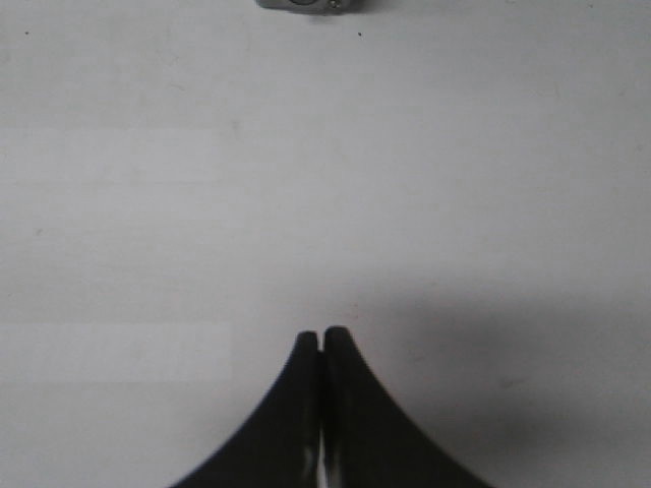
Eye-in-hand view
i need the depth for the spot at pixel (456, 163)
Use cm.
around 28.5 cm

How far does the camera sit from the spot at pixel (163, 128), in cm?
around 27.7 cm

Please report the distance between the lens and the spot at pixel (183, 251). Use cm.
around 27.0 cm

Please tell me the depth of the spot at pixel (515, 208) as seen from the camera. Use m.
around 0.284 m

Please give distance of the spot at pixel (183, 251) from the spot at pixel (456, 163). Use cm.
around 15.9 cm

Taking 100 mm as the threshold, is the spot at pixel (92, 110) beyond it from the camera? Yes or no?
yes

